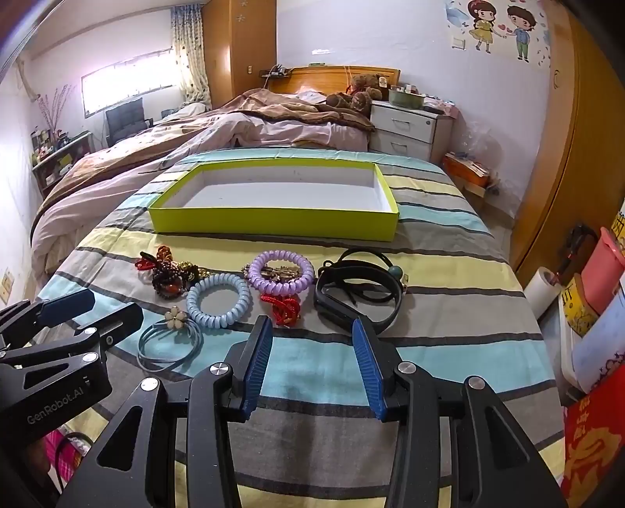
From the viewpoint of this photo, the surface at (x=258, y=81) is 195.6 cm away.
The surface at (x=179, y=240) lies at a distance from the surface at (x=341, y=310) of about 19.6 cm.
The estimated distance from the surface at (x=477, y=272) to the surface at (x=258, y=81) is 268.8 cm.
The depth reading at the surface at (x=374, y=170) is 32.7 cm.
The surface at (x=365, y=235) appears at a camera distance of 23.4 cm.
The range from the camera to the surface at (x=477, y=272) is 20.4 cm.
